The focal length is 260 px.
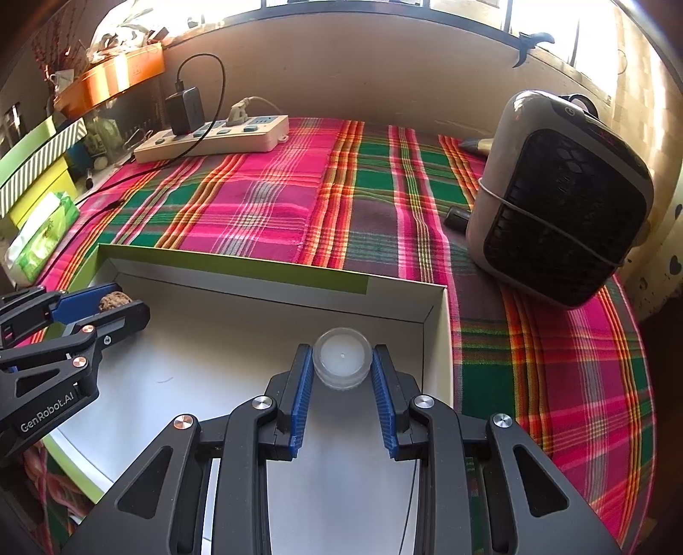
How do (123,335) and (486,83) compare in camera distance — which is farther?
(486,83)

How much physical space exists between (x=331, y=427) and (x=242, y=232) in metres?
0.151

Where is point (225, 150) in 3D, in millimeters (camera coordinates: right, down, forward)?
(-143, -170, 277)

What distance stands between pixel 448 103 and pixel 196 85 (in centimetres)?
48.0

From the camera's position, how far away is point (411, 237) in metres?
0.188

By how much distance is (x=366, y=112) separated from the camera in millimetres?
382

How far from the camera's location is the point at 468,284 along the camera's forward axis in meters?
0.164

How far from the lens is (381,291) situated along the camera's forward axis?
12.7 cm

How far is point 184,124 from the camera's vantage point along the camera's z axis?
0.887 ft

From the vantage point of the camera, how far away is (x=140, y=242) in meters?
0.184

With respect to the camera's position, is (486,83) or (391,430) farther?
(486,83)

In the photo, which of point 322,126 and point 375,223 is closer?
point 375,223

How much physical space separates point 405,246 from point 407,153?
0.556 feet

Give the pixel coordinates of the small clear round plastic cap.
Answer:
(341,356)

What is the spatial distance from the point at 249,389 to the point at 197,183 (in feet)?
0.728

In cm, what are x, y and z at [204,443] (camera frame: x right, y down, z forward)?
(-4.1, 4.7, 6.1)

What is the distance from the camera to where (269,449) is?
6.4 centimetres

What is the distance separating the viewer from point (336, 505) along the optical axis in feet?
0.289
